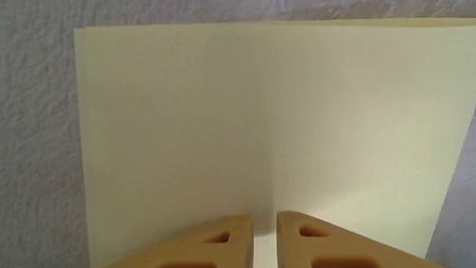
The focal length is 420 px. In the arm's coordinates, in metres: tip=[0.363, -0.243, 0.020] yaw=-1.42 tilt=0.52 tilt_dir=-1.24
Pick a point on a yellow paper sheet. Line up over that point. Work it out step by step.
Yellow paper sheet: pixel (337, 123)
Going straight down, the gripper lands at: (260, 228)
Offset right in the picture ≈ 0.019 m
Offset up in the picture ≈ 0.022 m
Picture right, in the arm's axes = (cos(yaw), sin(yaw)) = (cos(-1.42), sin(-1.42)) = (0.150, -0.989)
Picture up, in the arm's axes = (-sin(yaw), cos(yaw)) = (0.989, 0.150)
Move = offset right * picture right + offset up * picture up = 0.019 * (0.150, -0.989) + 0.022 * (0.989, 0.150) = (0.025, -0.015) m
Goal = tip + move = (0.363, -0.243) + (0.025, -0.015) = (0.388, -0.258) m
Distance to move = sqrt(0.025^2 + (-0.015)^2) = 0.029 m
Already lined up (within 0.02 m)? 0.029 >= 0.02, so no
